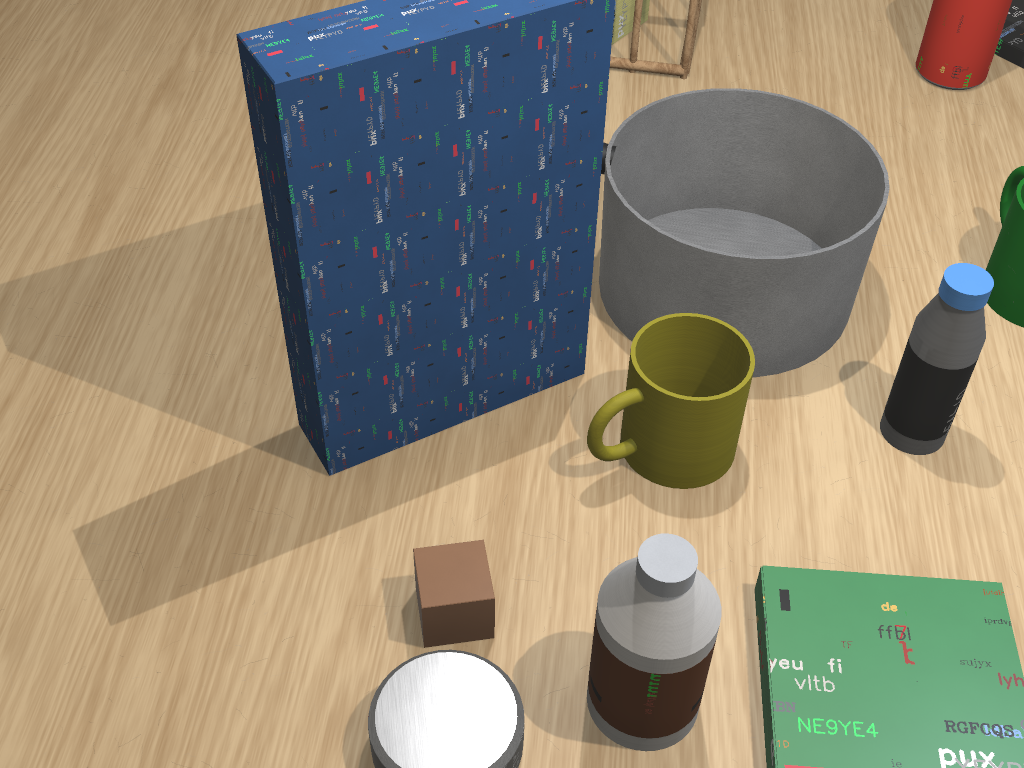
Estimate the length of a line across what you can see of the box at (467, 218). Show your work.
True size ≈ 20.6 cm
Edge pixels: (271, 250), (598, 197)
Size in pixels = √((598 - 271)² + (250 - 197)²) = 331 px
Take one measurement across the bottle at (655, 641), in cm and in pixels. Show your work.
True size ≈ 6.2 cm
Edge pixels: (594, 630), (712, 653)
Size in pixels = √((712 - 594)² + (653 - 630)²) = 120 px
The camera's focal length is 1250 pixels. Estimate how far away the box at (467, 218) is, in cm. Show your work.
Depth = focal length · true size / size in pixels = 1250 · 20.6 / 331 = 77.8 cm
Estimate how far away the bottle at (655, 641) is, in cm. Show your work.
Depth = focal length · true size / size in pixels = 1250 · 6.2 / 120 = 64.6 cm
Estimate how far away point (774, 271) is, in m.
0.830
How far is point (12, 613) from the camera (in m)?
0.759
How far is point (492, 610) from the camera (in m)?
0.730
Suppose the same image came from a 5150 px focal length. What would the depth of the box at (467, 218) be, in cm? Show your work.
Depth = focal length · true size / size in pixels = 5150 · 20.6 / 331 = 320.5 cm
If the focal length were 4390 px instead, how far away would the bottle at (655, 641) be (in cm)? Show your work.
Depth = focal length · true size / size in pixels = 4390 · 6.2 / 120 = 226.8 cm
